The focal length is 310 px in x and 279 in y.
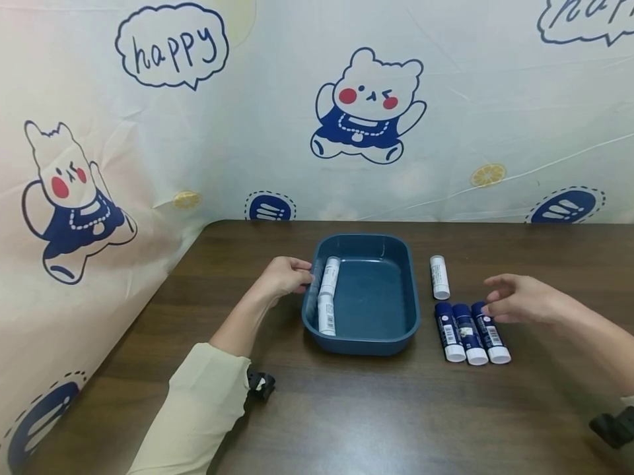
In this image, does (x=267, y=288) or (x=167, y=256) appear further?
(x=167, y=256)

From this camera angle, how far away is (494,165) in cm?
57.3

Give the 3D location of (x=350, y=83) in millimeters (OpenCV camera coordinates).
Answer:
(55, -279, 504)

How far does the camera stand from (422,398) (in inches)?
15.21

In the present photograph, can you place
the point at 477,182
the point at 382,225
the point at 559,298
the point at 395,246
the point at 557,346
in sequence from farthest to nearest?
1. the point at 382,225
2. the point at 477,182
3. the point at 395,246
4. the point at 557,346
5. the point at 559,298

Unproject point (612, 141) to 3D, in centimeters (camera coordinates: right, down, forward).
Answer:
(50.9, -18.3, 51.3)

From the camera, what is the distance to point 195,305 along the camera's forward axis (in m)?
0.556

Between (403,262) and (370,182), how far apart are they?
206mm

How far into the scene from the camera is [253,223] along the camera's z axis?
0.776 m

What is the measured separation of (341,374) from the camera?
0.420m

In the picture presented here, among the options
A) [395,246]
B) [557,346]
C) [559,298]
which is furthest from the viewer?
[395,246]

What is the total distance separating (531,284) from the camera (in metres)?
0.365

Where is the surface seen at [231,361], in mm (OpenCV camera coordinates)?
(-92, 149, 340)

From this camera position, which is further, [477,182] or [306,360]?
[477,182]

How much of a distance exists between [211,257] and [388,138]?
0.448m

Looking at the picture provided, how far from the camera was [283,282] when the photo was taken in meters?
0.413

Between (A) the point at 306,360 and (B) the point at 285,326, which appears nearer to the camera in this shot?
(A) the point at 306,360

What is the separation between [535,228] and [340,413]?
1.970ft

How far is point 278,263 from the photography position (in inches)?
17.41

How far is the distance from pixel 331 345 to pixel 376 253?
20.3cm

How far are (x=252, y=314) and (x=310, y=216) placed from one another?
40.3 cm

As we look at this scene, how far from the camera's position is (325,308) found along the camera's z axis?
0.487 metres

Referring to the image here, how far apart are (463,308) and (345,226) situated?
0.377 metres
